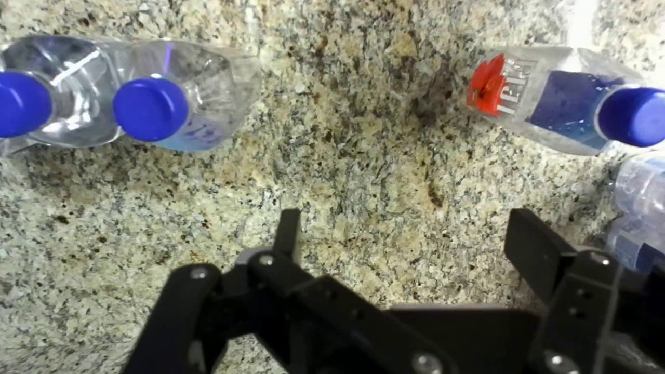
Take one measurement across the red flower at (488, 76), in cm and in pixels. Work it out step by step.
True size ≈ 4.4 cm
Edges: (480, 110), (493, 58)
Size in pixels = √((493 - 480)² + (110 - 58)²) = 54 px
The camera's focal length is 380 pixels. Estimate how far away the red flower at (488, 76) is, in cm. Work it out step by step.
Depth = focal length · true size / size in pixels = 380 · 4.4 / 54 = 31.0 cm
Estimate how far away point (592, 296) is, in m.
0.09
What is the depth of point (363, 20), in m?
0.34
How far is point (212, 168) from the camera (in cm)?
37.4
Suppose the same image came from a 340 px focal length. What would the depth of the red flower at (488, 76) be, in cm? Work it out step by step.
Depth = focal length · true size / size in pixels = 340 · 4.4 / 54 = 27.7 cm
